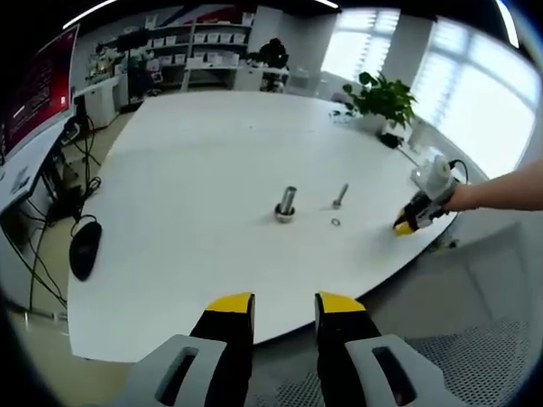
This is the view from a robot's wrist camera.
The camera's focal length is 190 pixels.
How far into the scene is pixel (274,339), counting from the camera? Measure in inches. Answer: 8.1 in
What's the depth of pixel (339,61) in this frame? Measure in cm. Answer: 311.9 cm
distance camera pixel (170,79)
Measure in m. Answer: 3.604 m
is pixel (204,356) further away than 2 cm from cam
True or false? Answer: true
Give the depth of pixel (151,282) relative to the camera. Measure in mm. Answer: 222 mm
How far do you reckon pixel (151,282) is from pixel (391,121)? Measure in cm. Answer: 120.0 cm
